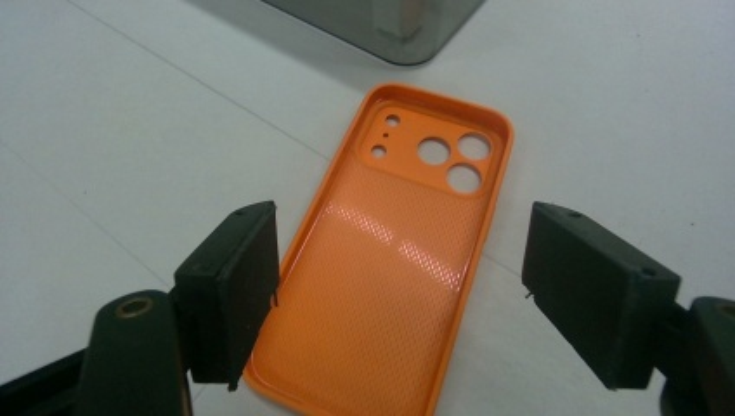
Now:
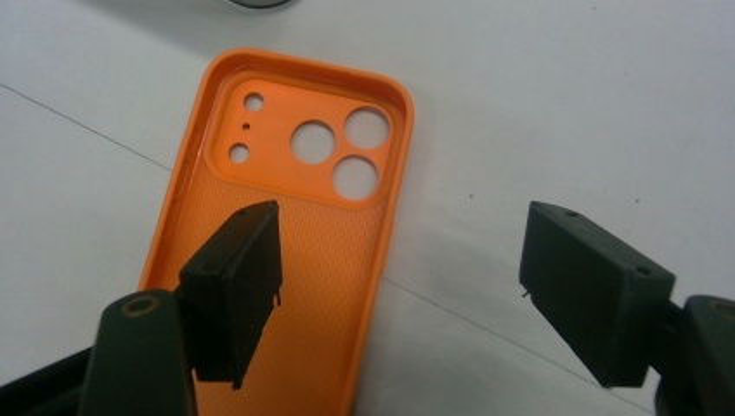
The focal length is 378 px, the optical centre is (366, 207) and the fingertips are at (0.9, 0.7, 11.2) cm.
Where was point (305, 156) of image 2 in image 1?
[427, 160]
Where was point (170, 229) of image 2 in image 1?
[327, 193]
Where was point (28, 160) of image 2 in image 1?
[226, 140]
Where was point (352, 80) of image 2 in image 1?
[469, 112]
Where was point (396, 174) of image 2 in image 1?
[497, 177]
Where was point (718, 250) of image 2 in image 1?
out of view
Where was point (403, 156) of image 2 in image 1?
[503, 166]
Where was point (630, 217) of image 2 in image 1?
[686, 237]
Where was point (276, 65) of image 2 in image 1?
[414, 97]
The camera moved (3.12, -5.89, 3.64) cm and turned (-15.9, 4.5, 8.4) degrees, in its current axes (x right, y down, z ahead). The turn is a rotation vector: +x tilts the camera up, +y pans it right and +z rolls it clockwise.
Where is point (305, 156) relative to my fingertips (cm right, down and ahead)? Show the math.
Match in image 1: (427, 160)
Lens distortion: small
Without the rotation = (427, 160) rotated by (15.9, -4.5, -8.4) degrees = (384, 41)
Disparity in y = 41 - 156 = -115 px
Pixels from centre = 41 - 207 = -166 px
Depth = (focal length * move down - pixels from centre * move ahead) / disparity = (378 * (-5.89) - (-166) * 3.64) / (-115) = (-2226.42 - (-604.24)) / (-115) = -1622.18 / (-115) = 14.1 cm
Right of the camera = (x - centre x) * depth / focal length = (305 - 366) * 14.1 / 378 = -2.3 cm
Down from the camera = (y - centre y) * depth / focal length = (156 - 207) * 14.1 / 378 = -1.9 cm
From the fingertips = (right, down, depth) - fingertips = (-2.3, -1.9, 14.1) - (0.9, 0.7, 11.2) = (-3.2, -2.6, 2.9) cm
Would closing now pinch that exact spot? no
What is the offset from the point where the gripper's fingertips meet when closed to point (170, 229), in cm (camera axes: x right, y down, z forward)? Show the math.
Match in image 1: (327, 193)
Lens distortion: small
Without the rotation = (327, 193) rotated by (15.9, -4.5, -8.4) degrees = (284, 92)
Disparity in y = 92 - 229 = -137 px
Pixels from centre = 92 - 207 = -115 px
Depth = (focal length * move down - pixels from centre * move ahead) / disparity = (378 * (-5.89) - (-115) * 3.64) / (-137) = (-2226.42 - (-418.6)) / (-137) = -1807.82 / (-137) = 13.2 cm
Right of the camera = (x - centre x) * depth / focal length = (170 - 366) * 13.2 / 378 = -6.8 cm
Down from the camera = (y - centre y) * depth / focal length = (229 - 207) * 13.2 / 378 = 0.8 cm
From the fingertips = (right, down, depth) - fingertips = (-6.8, 0.8, 13.2) - (0.9, 0.7, 11.2) = (-7.7, 0.1, 2.0) cm
Would closing now pinch that exact spot? no
